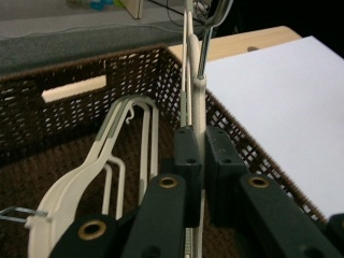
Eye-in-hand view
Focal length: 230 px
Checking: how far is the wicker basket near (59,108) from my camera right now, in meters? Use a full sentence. From the viewpoint of this photo, the wicker basket near (59,108) is 0.299 meters away.
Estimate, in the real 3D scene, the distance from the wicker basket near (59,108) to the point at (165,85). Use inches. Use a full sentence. The segment joining the wicker basket near (59,108) and the point at (165,85) has a length of 5.8 inches.
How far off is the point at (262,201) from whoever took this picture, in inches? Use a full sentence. The distance between the lens and the point at (262,201) is 2.5 inches.
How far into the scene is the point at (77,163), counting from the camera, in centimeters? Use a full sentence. Along the camera's viewing axis, the point at (77,163) is 31.3 centimeters out.
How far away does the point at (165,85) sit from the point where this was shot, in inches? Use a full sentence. The point at (165,85) lies at roughly 13.8 inches from the camera.
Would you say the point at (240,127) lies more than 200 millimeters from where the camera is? Yes
